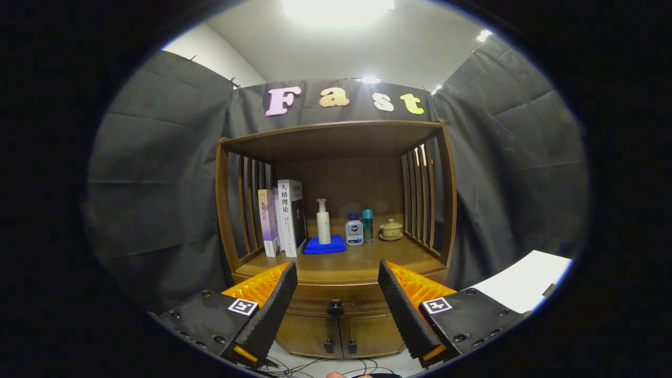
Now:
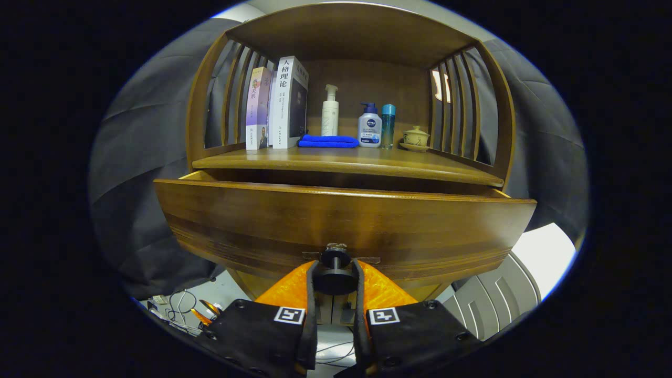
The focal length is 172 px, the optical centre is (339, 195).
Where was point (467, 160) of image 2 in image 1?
[426, 248]
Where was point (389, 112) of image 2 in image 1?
[368, 216]
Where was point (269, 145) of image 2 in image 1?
[281, 250]
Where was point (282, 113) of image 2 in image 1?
[289, 232]
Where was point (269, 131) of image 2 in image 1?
[281, 244]
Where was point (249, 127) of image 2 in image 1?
[266, 242]
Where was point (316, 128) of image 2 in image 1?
[314, 231]
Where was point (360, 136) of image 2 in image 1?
[347, 239]
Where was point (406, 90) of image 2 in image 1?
[381, 185]
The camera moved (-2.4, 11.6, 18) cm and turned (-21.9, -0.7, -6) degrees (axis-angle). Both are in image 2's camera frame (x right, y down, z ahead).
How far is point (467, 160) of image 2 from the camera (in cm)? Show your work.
In image 1: (426, 248)
Lens distortion: too large to triangulate
Depth by eye ≈ 28.6 cm
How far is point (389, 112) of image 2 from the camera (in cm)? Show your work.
In image 1: (368, 216)
Lens distortion: too large to triangulate
Depth by eye ≈ 37.7 cm
